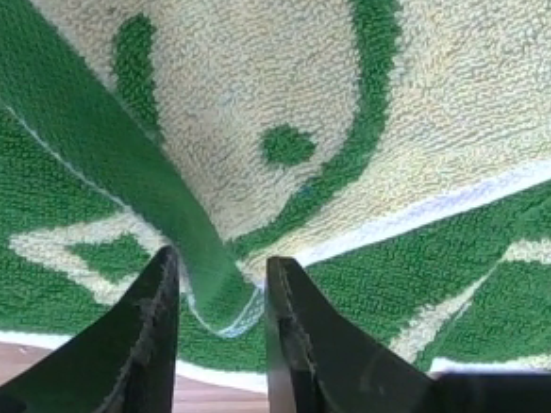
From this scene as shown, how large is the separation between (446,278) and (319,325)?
0.295ft

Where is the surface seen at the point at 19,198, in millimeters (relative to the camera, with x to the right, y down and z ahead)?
(-56, -2, 160)

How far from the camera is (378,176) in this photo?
0.164 metres

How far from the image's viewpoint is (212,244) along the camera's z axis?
0.167m

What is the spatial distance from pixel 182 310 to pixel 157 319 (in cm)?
7.0

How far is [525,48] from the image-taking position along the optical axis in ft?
0.490

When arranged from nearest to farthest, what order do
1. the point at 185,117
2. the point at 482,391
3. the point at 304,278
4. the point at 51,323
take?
the point at 482,391
the point at 304,278
the point at 185,117
the point at 51,323

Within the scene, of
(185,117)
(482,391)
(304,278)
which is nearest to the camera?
(482,391)

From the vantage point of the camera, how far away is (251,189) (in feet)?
0.535

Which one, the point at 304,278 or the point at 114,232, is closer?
the point at 304,278

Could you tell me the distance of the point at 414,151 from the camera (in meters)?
0.162

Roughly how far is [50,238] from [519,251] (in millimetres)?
114

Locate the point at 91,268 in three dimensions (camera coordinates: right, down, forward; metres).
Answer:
(-0.043, 0.015, 0.174)

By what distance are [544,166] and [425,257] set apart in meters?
0.035

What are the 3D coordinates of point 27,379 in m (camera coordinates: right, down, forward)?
(-0.029, 0.020, 0.085)

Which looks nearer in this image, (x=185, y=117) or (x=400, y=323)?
(x=185, y=117)

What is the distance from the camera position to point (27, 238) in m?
0.167

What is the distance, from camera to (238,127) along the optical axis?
15.4 centimetres

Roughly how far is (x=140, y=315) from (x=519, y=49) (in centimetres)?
9.3

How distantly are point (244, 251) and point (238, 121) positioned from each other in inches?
1.33

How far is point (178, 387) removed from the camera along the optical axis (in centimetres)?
21.1

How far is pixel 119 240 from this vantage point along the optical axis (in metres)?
0.169

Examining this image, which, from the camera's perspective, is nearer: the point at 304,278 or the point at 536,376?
the point at 536,376
